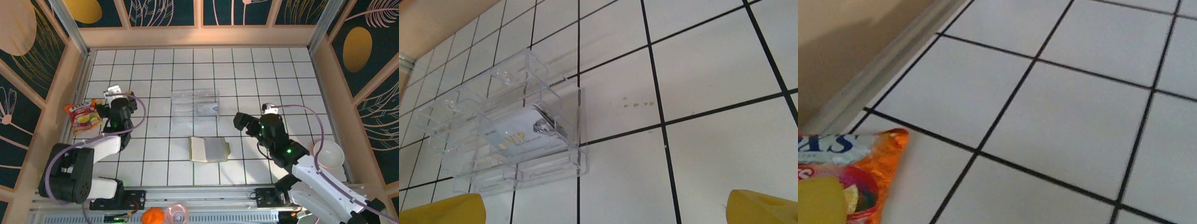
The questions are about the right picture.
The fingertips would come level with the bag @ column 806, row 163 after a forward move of 4in.
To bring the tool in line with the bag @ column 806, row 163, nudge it left.
